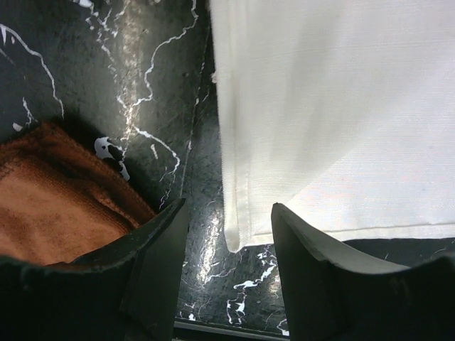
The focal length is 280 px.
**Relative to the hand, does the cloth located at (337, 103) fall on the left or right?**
Right.

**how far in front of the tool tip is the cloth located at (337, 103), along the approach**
0.052 m.

